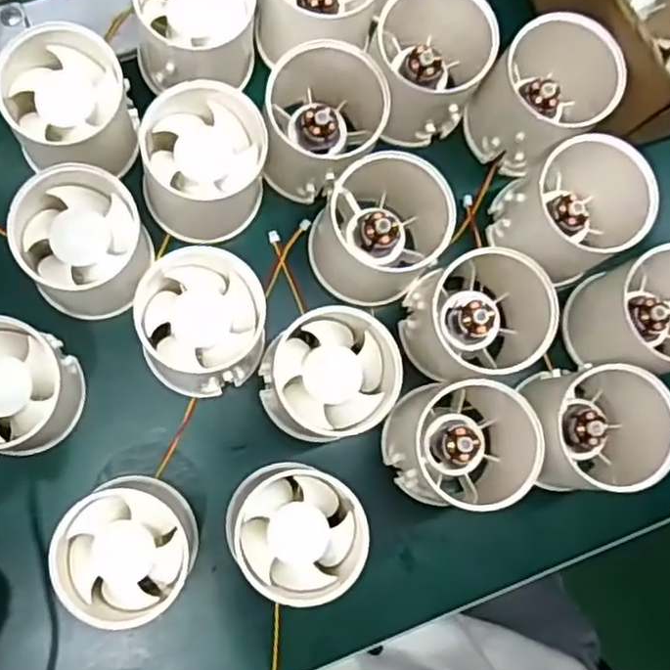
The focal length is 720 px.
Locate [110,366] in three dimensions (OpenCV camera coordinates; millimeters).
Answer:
(-105, 15, 323)

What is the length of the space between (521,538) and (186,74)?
25.8 centimetres

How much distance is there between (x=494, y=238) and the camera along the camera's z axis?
350 millimetres

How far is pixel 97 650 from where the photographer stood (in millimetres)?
299

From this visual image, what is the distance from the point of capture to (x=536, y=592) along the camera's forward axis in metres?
0.52

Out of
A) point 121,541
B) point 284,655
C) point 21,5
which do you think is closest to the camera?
point 121,541

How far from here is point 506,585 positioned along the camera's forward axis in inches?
13.03

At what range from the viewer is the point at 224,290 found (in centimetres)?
29.4

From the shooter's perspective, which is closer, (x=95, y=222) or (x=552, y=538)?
(x=95, y=222)

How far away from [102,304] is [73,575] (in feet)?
0.40

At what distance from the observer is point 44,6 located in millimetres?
340

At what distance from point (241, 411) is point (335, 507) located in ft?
0.22

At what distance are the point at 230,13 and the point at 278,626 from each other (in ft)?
0.88

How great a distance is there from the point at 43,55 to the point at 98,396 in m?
0.15

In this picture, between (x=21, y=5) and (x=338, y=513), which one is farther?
(x=21, y=5)

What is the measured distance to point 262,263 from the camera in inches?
13.30

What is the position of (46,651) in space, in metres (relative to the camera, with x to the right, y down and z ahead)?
(-0.124, 0.137, 0.292)

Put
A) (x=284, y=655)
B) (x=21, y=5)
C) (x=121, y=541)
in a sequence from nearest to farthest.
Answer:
1. (x=121, y=541)
2. (x=284, y=655)
3. (x=21, y=5)

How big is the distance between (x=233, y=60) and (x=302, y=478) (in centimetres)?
18.7

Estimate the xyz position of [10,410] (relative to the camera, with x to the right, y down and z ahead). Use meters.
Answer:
(-0.129, 0.030, 0.271)

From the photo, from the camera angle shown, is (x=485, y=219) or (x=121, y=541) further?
(x=485, y=219)

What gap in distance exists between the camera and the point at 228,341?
29.4 centimetres

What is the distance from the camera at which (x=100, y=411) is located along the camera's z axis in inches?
12.54
